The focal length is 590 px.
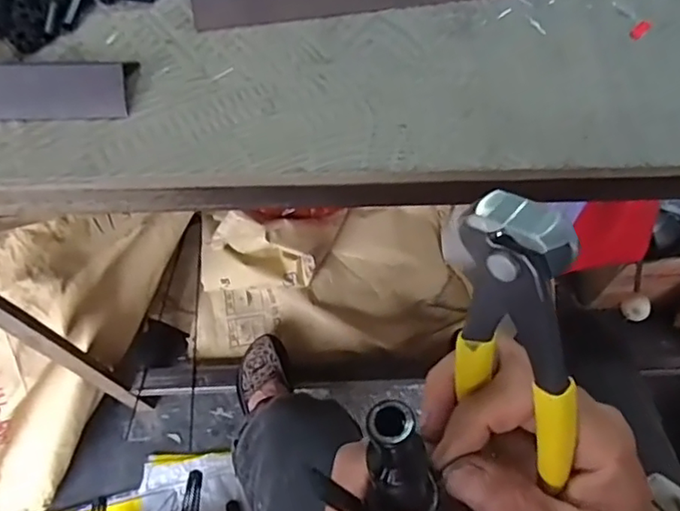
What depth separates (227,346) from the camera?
3.509 ft

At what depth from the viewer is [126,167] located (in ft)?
1.296

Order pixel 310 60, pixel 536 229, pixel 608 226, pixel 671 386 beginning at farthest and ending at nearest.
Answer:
pixel 671 386, pixel 608 226, pixel 310 60, pixel 536 229

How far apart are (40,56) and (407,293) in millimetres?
800

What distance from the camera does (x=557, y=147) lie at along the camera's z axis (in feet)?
1.292

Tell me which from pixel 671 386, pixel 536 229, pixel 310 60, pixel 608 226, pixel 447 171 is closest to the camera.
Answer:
pixel 536 229

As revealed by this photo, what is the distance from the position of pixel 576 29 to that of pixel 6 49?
16.99 inches

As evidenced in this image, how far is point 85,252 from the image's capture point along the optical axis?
77.6 centimetres

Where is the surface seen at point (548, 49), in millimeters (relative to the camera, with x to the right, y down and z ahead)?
(163, -161, 443)

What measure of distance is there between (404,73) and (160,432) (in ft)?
2.977

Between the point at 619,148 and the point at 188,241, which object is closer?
the point at 619,148

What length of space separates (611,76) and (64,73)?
387 millimetres

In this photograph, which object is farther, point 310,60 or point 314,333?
point 314,333

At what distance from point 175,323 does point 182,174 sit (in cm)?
86.0

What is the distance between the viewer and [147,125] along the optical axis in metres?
0.413

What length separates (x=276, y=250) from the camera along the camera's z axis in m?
1.064

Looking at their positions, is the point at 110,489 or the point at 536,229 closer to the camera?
the point at 536,229

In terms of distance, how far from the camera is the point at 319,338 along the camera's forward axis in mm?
1077

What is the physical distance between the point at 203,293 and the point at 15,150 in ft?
2.346

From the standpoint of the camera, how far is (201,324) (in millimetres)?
1075

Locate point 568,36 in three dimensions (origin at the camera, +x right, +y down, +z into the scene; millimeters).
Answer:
(181, -173, 448)

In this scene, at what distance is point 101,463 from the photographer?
3.561 ft

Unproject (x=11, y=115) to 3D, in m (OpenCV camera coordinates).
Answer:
(-0.220, -0.095, 0.416)
